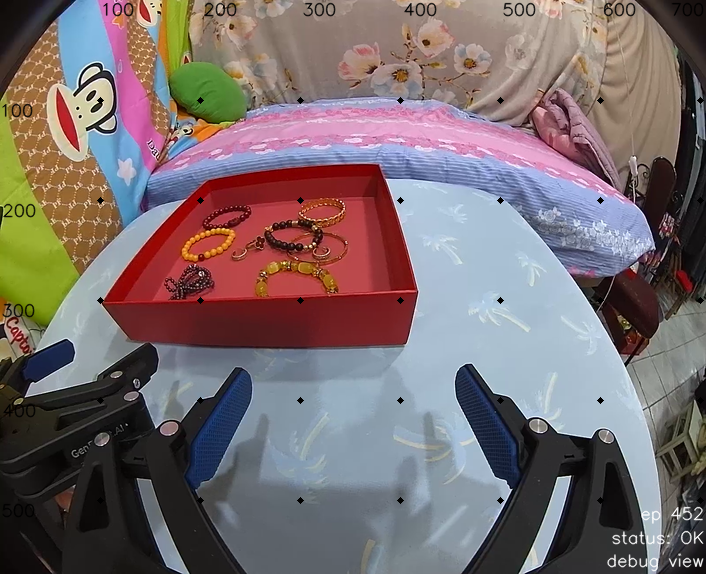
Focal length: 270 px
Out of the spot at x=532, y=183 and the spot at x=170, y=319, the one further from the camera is the spot at x=532, y=183.
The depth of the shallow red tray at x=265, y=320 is 16 cm.
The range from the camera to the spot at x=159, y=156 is 46 cm.
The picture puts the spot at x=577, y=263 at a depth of 42 cm.
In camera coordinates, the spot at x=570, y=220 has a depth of 39 cm.
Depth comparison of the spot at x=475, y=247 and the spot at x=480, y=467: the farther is the spot at x=475, y=247.
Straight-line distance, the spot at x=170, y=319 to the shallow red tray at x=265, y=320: 7 cm.
